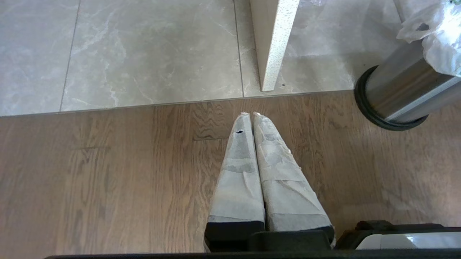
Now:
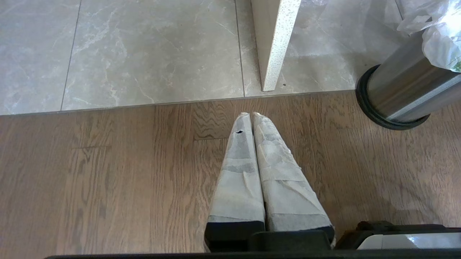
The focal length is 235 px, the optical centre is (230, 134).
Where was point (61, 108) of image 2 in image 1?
[60, 108]
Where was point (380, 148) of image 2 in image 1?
[379, 148]
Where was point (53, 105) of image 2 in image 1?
[52, 106]
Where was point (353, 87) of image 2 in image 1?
[351, 88]
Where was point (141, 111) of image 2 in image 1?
[140, 112]
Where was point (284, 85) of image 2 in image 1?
[283, 85]
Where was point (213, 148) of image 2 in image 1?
[213, 148]
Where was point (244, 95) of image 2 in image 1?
[243, 95]
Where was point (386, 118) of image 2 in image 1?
[385, 119]
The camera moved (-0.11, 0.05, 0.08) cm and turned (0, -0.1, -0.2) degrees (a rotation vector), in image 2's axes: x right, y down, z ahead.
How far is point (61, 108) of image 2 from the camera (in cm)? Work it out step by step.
Same point in image 1: (60, 108)
Lens distortion: small
Without the rotation = (60, 108) rotated by (0, 0.1, 0.2) degrees = (61, 107)
Shift in y = 107 − 108 = -1 px, too small to triangulate
Depth ≈ 77.4 cm
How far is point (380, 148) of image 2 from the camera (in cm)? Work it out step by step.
Same point in image 1: (379, 148)
Lens distortion: small
Without the rotation = (379, 148) rotated by (0, 0.1, 0.2) degrees = (380, 149)
Shift in y = 149 − 148 = 1 px, too small to triangulate
Depth ≈ 71.1 cm
